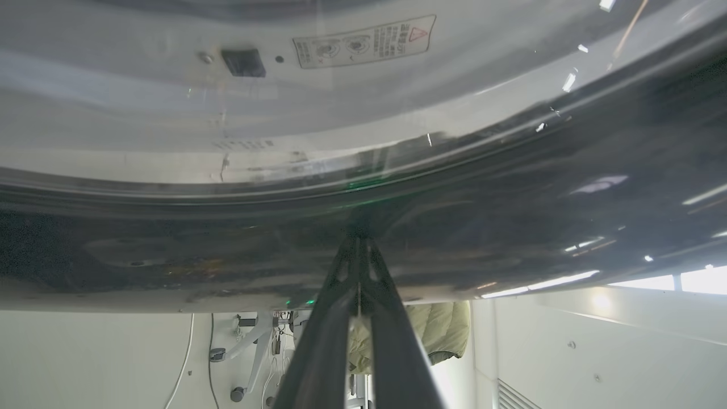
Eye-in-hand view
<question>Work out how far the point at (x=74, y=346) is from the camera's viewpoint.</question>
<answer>20.5 inches</answer>
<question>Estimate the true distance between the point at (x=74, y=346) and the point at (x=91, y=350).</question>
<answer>2.0 inches</answer>
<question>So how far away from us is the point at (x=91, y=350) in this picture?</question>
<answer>22.1 inches</answer>
